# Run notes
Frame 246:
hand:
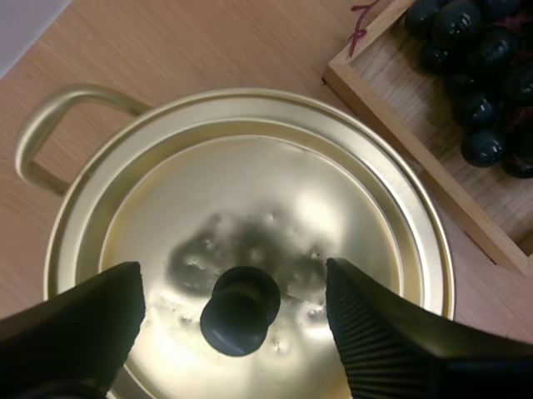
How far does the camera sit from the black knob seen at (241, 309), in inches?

4.2 inches

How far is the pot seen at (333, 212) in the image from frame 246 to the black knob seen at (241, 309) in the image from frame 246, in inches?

2.1 inches

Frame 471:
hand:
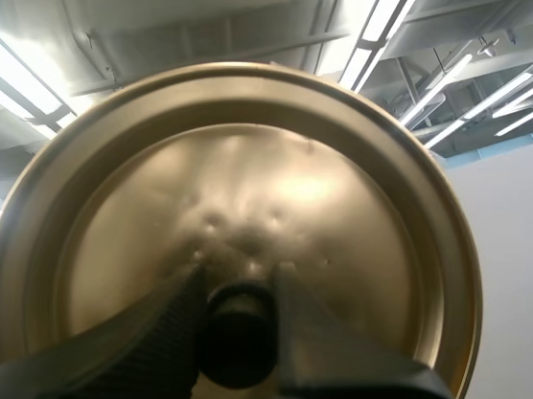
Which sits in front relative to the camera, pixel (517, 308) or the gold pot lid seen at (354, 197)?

the gold pot lid seen at (354, 197)

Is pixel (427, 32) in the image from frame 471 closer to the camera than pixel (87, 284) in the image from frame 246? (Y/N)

N

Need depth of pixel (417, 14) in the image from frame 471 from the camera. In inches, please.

84.6 inches

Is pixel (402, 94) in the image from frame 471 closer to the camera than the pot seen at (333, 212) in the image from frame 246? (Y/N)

N

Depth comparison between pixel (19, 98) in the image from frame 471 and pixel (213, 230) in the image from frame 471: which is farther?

pixel (19, 98) in the image from frame 471

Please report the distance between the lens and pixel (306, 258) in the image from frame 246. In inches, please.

5.2 inches

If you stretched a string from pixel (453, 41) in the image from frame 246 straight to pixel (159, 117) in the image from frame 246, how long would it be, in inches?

5.5 inches

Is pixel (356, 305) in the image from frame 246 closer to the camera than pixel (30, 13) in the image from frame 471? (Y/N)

Y

